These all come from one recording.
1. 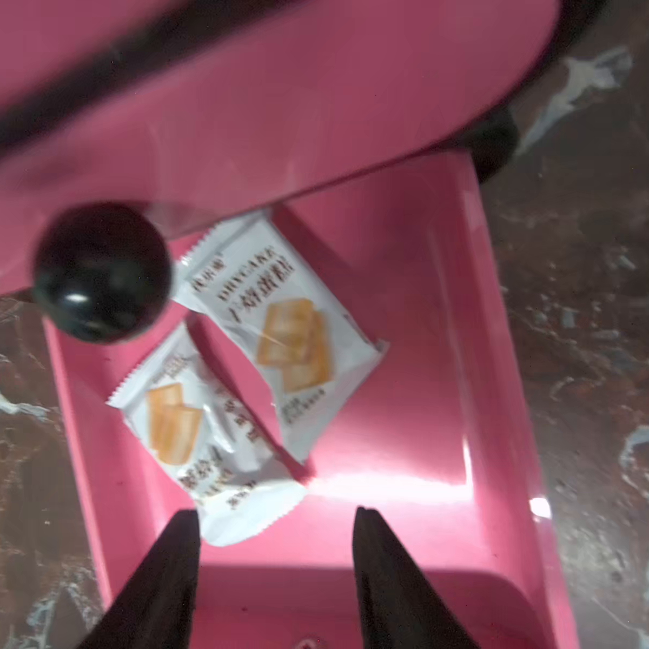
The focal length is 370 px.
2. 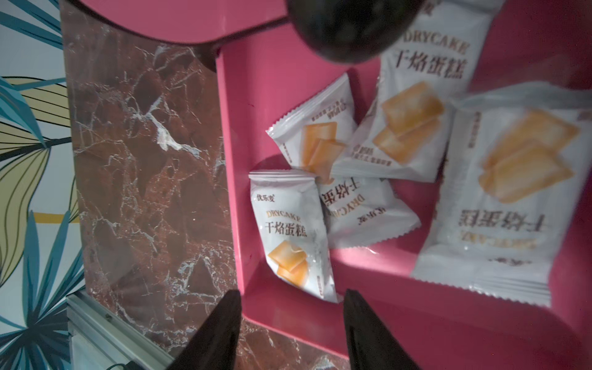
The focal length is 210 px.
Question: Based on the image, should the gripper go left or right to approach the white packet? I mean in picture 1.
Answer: left

